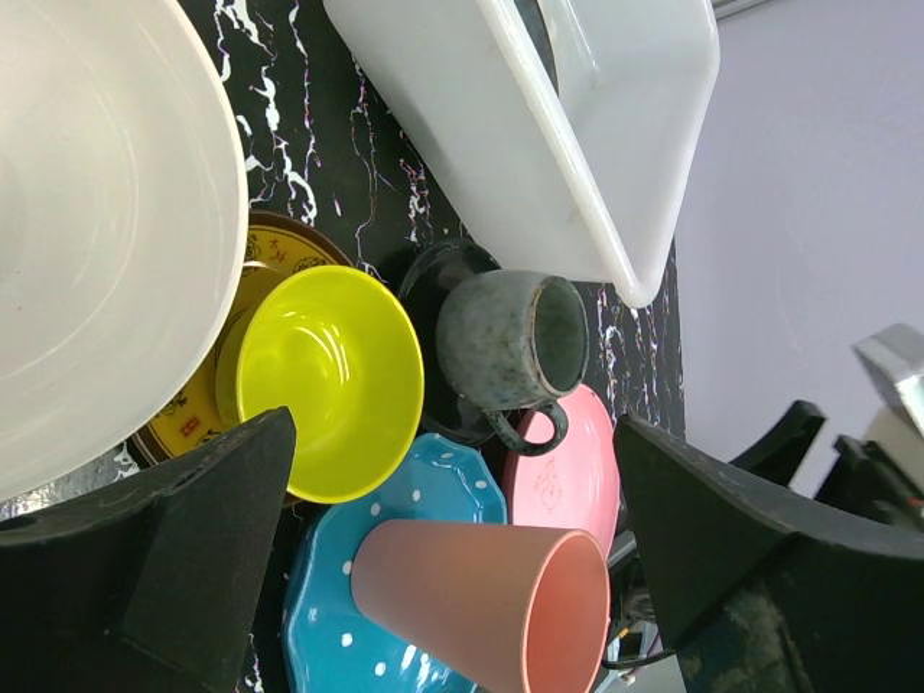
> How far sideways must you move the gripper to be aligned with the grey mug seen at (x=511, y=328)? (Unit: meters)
0.030 meters right.
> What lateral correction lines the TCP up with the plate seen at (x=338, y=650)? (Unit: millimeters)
69 millimeters left.
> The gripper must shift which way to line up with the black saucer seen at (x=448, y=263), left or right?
Left.
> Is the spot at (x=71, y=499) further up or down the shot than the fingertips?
Down.
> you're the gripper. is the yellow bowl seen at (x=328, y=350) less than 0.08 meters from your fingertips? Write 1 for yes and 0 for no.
0
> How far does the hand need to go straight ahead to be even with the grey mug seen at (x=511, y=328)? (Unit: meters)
0.150 meters.
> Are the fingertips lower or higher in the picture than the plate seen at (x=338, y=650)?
Higher.
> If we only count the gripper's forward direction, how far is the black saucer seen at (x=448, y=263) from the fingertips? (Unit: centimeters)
22.0 centimeters.
